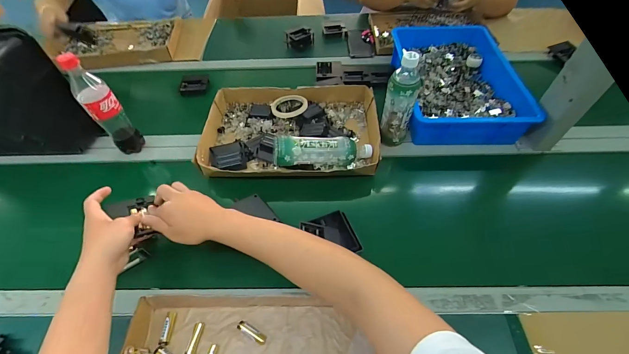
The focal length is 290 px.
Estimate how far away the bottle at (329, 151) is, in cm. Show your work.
Opposite edges: (274, 151), (372, 153)
Actual size ≈ 21.8 cm
Size in pixels = sqrt((372 - 274)^2 + (153 - 151)^2) = 98 px
Depth = focal length * actual size / size in pixels = 290 * 21.8 / 98 = 64.5 cm
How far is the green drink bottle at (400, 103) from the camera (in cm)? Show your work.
Opposite edges: (415, 51), (386, 145)
Actual size ≈ 21.0 cm
Size in pixels = sqrt((415 - 386)^2 + (145 - 51)^2) = 98 px
Depth = focal length * actual size / size in pixels = 290 * 21.0 / 98 = 62.1 cm
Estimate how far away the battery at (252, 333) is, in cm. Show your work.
Opposite edges: (238, 322), (265, 342)
Actual size ≈ 5.3 cm
Size in pixels = sqrt((265 - 238)^2 + (342 - 322)^2) = 34 px
Depth = focal length * actual size / size in pixels = 290 * 5.3 / 34 = 45.2 cm
